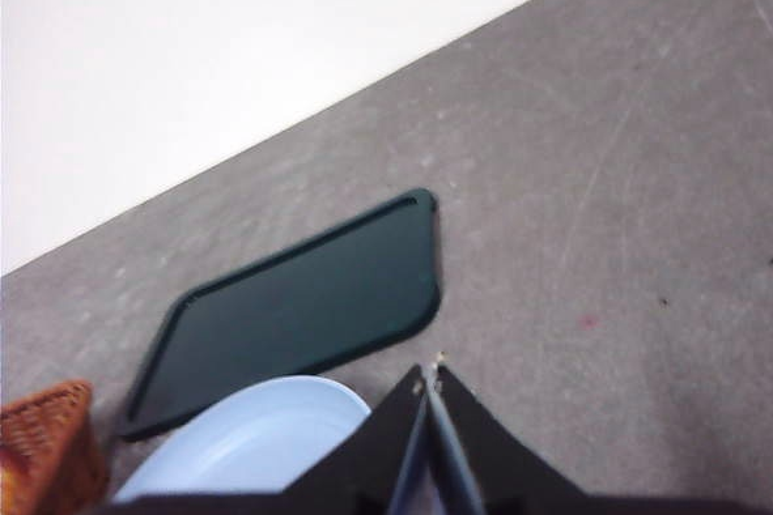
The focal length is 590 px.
Q1. How far must the end effector move forward until its tips are level with the wicker basket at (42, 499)? I need it in centimeters.
A1. 15.6

Q2. Find how much the plate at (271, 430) is above or below the end effector axis, per the wrist camera. I need it in centimeters. Use signs: + is up.
A2. -14.1

Q3. How much approach distance remains between the fingertips and the black tray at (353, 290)? I need it in centimeters.
A3. 28.0

Q4. Tell me how to nudge the arm so it's aiming right at the wicker basket. I need it in centimeters. Positive means right and up.
A4. (-21.7, -16.9)

Q5. Which way to the plate from the tool tip, left or right?
A5. left

